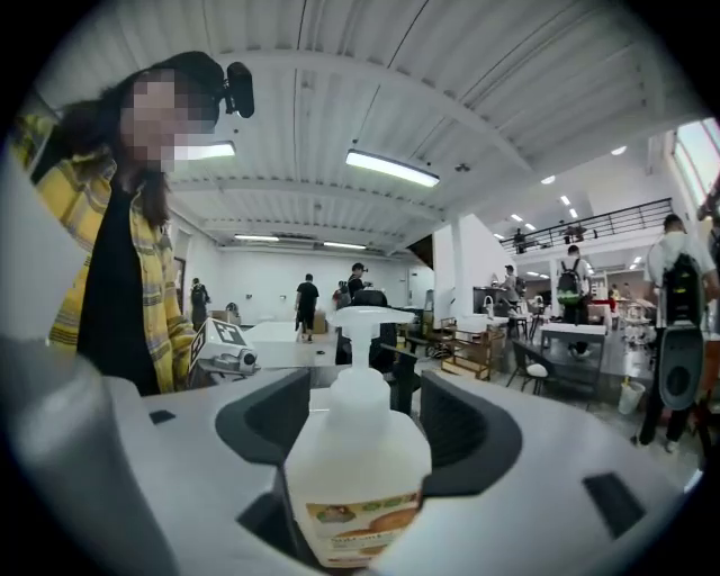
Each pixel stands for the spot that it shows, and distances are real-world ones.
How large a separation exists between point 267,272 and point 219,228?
6.222 feet

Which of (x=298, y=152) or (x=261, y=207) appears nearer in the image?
(x=298, y=152)

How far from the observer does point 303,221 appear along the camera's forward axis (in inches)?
153.77

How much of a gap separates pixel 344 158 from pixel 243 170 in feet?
5.172

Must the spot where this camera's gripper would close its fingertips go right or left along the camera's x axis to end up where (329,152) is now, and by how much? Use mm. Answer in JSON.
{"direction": "left", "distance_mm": 451}

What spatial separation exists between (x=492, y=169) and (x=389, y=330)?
8.867 ft

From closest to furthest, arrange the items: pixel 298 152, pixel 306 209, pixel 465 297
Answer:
1. pixel 298 152
2. pixel 465 297
3. pixel 306 209

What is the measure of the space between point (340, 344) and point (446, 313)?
3033 millimetres

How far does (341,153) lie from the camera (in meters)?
1.892

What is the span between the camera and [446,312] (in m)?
3.692

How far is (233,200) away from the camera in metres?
2.700

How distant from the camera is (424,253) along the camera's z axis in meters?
5.056

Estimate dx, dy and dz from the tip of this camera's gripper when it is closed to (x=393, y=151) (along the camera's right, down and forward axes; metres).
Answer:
(0.386, -1.831, 1.728)

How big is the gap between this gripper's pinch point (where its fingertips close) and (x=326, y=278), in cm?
542.3

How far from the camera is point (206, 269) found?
389.5 cm

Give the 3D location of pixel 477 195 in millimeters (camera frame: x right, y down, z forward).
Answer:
(1920, -1577, 2345)

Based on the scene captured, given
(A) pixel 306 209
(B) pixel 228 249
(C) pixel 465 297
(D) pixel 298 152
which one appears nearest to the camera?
(D) pixel 298 152

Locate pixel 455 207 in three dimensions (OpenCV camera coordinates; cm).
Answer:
(175.8, -156.0, 286.8)

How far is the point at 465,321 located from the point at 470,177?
218.7cm

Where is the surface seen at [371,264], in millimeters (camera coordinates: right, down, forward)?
(262, -772, 5548)

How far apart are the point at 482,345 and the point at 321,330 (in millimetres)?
4434

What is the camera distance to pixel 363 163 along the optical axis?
171.0 cm

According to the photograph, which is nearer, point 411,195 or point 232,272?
point 411,195

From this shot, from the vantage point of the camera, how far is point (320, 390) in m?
0.525

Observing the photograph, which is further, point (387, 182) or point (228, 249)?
point (228, 249)

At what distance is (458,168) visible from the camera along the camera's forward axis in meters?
1.582

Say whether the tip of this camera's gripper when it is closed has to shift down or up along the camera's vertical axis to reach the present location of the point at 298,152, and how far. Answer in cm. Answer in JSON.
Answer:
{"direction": "up", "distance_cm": 184.8}
